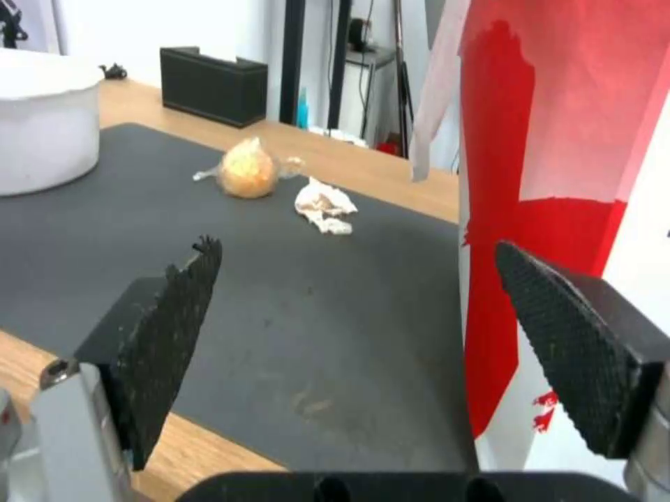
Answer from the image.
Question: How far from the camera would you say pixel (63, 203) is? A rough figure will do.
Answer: 0.40 m

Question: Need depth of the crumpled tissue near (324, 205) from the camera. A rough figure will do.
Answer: 0.49 m

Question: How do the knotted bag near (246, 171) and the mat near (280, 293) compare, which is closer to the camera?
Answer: The mat

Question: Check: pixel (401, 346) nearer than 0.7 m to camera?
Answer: Yes

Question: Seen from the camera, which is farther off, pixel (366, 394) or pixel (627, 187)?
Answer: Pixel (366, 394)

